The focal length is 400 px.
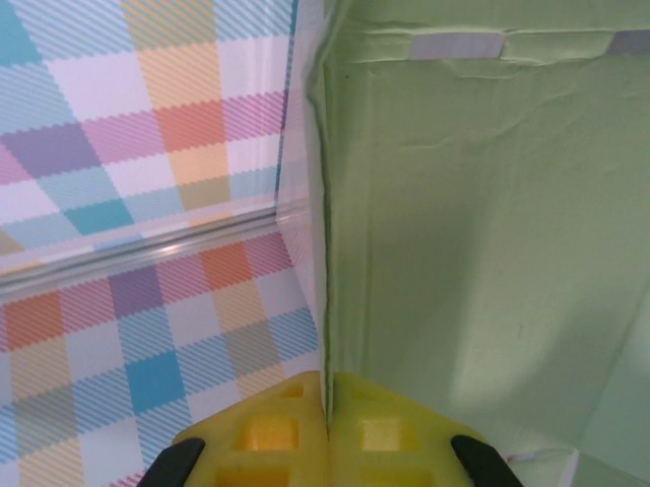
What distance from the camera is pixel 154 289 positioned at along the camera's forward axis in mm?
766

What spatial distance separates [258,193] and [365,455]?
732 millimetres

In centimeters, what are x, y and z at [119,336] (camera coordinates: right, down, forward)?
(-36.6, 16.7, 72.1)

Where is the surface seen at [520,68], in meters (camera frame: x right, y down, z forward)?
(0.063, -0.055, 0.124)

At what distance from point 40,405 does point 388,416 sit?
79.4cm

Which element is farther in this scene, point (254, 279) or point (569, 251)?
point (254, 279)

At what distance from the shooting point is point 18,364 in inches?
26.68

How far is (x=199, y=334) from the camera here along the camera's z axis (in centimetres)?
74.4

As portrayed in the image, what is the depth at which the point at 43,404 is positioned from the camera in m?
0.660

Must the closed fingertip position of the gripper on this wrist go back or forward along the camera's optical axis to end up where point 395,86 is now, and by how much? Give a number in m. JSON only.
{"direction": "forward", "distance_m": 0.025}

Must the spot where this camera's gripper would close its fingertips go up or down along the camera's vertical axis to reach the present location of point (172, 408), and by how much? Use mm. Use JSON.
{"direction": "down", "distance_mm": 248}

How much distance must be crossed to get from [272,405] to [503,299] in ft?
0.352

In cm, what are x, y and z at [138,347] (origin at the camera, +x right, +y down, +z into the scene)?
(-32.9, 18.6, 71.8)

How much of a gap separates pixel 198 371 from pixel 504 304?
2.193 ft

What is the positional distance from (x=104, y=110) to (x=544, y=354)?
1.694ft

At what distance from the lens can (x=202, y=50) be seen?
1.476ft

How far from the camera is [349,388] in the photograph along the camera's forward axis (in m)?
0.082

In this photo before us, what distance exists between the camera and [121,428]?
2.166ft

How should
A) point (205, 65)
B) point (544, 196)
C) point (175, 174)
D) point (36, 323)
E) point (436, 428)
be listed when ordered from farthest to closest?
1. point (36, 323)
2. point (175, 174)
3. point (205, 65)
4. point (544, 196)
5. point (436, 428)

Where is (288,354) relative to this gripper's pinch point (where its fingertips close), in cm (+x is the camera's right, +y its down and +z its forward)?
(-6.0, 17.2, 65.8)

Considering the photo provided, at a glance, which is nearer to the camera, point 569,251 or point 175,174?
point 569,251

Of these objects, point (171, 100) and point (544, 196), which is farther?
point (171, 100)

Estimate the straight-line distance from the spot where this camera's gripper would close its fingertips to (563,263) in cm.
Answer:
10.7

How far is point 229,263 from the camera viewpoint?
0.810 metres

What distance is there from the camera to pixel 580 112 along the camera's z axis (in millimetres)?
130

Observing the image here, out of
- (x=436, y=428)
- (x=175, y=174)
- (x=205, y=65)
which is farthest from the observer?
(x=175, y=174)

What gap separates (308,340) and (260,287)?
0.141 m
